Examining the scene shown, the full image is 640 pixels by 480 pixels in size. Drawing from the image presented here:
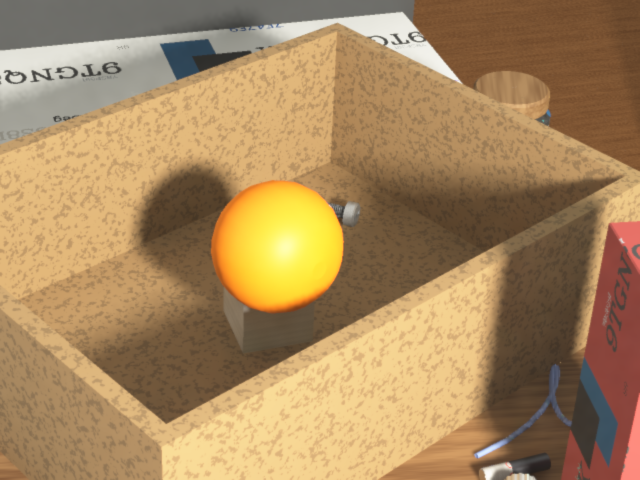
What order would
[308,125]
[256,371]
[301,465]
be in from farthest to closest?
[308,125]
[256,371]
[301,465]

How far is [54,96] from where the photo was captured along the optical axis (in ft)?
3.98

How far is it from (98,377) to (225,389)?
7.31 inches

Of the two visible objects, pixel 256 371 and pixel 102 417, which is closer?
pixel 102 417

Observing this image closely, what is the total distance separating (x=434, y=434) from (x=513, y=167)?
22.2 cm

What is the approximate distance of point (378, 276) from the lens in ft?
3.27

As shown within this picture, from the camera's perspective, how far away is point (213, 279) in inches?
38.87

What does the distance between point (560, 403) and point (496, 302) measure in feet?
0.34

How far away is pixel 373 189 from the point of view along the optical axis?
109.7 centimetres

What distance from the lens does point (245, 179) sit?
1068 millimetres

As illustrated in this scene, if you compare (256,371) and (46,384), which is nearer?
(46,384)

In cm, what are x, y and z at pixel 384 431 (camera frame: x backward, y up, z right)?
(-80.9, -11.3, 3.8)

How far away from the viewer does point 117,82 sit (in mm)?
1239

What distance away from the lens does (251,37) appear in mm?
1327

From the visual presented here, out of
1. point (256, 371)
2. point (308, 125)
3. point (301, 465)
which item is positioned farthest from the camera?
point (308, 125)

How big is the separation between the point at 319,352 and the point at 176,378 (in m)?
0.19

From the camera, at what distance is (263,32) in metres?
1.34

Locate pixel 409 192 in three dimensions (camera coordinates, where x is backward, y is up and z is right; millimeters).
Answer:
(-1070, 37, 70)

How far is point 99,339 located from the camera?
92.5 cm

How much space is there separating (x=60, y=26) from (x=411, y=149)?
1.357 ft

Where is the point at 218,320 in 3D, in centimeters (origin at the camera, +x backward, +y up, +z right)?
(-94.7, -5.5, -7.0)

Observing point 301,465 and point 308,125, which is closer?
point 301,465

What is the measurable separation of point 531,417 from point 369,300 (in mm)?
154
